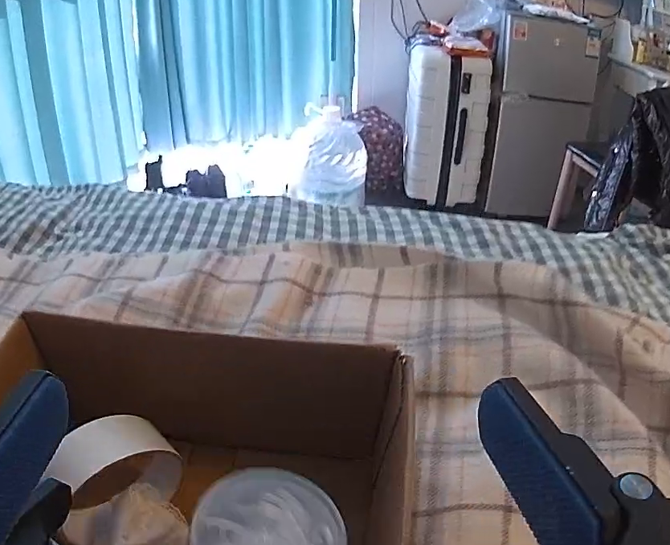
(1) From the camera's point of view, is the surface at (455, 96) more than 8 feet away?
Solution: no
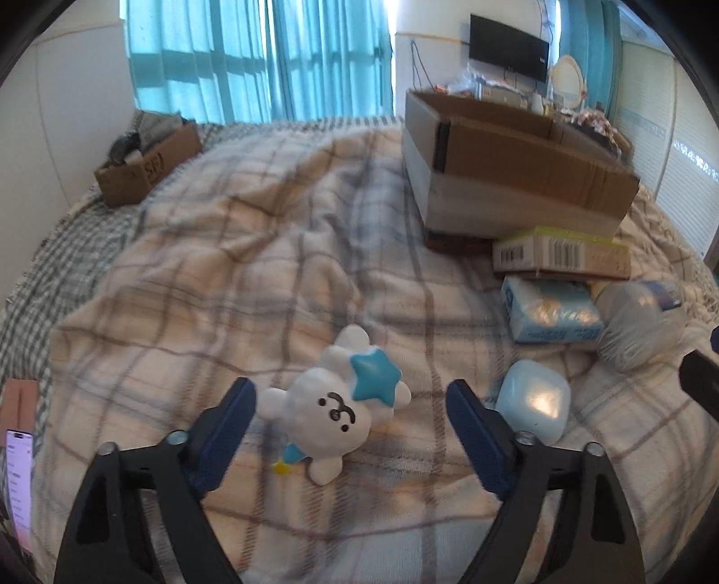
(2) From the camera's point of view, is the surface at (446, 307) more than 0.25 feet away?
Solution: yes
